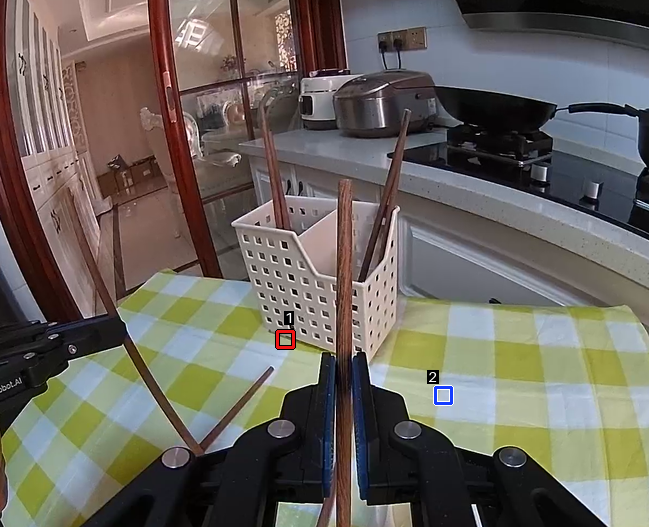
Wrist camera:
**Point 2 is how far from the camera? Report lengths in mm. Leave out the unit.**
288

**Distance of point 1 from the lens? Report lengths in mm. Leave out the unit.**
389

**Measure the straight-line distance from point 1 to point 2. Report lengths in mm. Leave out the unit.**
193

